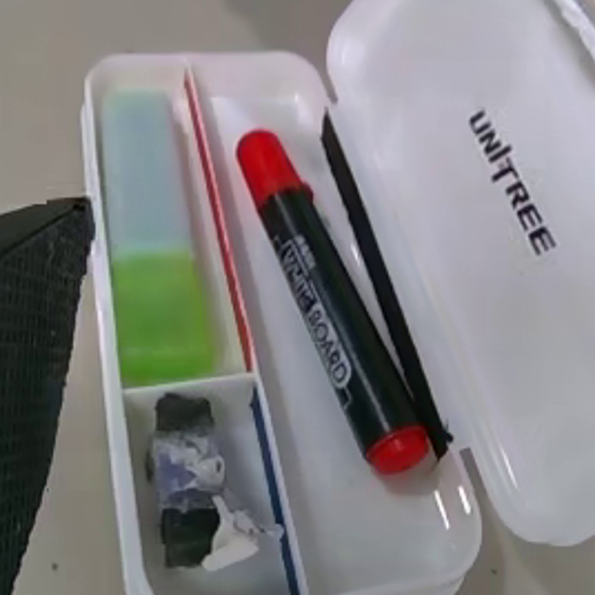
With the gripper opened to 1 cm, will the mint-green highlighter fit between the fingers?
no

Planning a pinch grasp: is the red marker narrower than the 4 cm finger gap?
yes

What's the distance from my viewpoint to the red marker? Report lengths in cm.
Seen from the camera, the red marker lies at a depth of 23.4 cm.

